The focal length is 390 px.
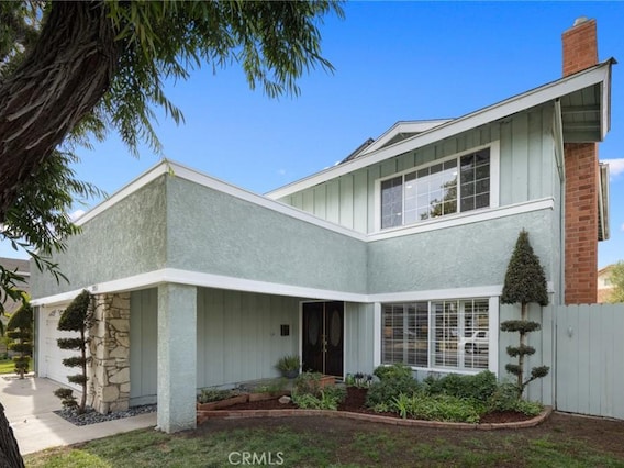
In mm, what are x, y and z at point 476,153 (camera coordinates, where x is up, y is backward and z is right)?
(1984, -9548, 4050)

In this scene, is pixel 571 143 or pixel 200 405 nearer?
pixel 200 405

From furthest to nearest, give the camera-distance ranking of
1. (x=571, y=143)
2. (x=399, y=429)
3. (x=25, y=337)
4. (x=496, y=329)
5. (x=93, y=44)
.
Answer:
1. (x=25, y=337)
2. (x=571, y=143)
3. (x=496, y=329)
4. (x=399, y=429)
5. (x=93, y=44)

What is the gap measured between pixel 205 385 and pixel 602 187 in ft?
47.8

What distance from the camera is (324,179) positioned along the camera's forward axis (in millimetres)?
12119

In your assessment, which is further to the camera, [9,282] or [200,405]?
[200,405]

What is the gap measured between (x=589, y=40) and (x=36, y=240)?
13.1m

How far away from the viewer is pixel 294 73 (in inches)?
193

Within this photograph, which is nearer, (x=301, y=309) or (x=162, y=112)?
(x=162, y=112)

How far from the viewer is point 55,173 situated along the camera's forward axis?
5.27m

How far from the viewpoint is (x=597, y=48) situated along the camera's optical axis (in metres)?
10.1

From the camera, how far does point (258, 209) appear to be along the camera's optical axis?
842 centimetres

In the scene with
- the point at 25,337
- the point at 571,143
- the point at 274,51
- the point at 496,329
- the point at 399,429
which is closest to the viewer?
the point at 274,51

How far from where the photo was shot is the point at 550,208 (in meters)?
8.20

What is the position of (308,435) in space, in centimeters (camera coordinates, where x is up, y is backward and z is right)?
(-328, -639, -6)

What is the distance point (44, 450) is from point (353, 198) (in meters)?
9.16

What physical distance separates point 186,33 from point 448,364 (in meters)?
8.64

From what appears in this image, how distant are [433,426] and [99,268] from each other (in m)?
7.66

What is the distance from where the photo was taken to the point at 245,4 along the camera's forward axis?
4.15 metres

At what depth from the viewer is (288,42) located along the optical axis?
4641 millimetres

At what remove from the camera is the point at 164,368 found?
6.68m

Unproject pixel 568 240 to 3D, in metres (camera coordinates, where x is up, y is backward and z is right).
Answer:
(-0.16, -10.31, 6.88)

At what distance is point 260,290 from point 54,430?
4415mm
